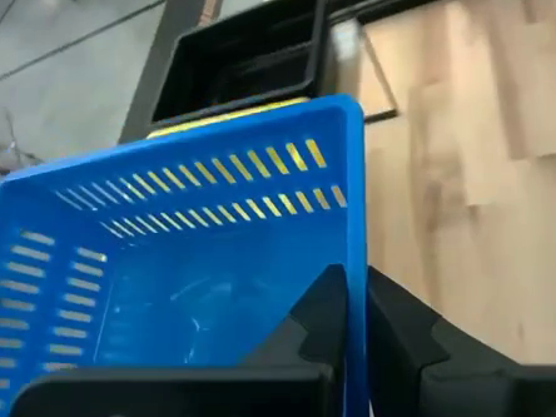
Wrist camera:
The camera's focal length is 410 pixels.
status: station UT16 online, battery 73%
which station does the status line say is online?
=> UT16
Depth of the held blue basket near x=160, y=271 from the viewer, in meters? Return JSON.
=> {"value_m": 0.194}
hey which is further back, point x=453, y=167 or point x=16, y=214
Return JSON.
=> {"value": "point x=453, y=167"}
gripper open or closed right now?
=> It's closed on the rim of the basket.
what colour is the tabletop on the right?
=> It's a light tan wood colour.
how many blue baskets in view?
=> Just one.
